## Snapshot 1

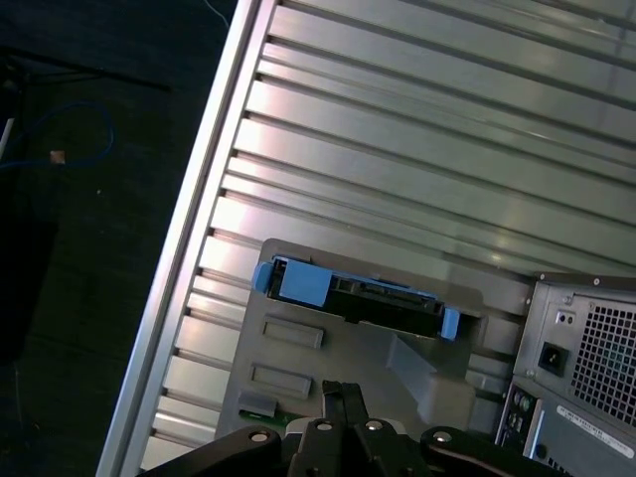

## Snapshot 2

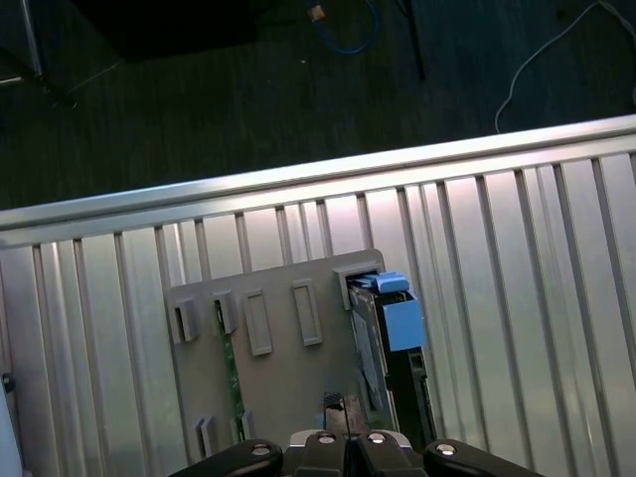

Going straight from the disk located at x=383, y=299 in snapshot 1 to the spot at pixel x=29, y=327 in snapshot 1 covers 1.347m.
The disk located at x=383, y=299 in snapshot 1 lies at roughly 0.226m from the camera.
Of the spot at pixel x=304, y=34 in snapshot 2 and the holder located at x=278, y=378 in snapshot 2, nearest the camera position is the holder located at x=278, y=378 in snapshot 2.
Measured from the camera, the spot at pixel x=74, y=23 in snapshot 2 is 1.228m away.
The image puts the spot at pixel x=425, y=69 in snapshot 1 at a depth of 0.387m.
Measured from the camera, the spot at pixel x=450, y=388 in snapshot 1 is 0.235m away.
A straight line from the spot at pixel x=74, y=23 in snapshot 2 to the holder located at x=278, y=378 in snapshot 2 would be 1.400m long.
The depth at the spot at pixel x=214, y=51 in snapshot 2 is 1.231m.
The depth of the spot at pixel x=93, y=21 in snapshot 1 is 1.227m.
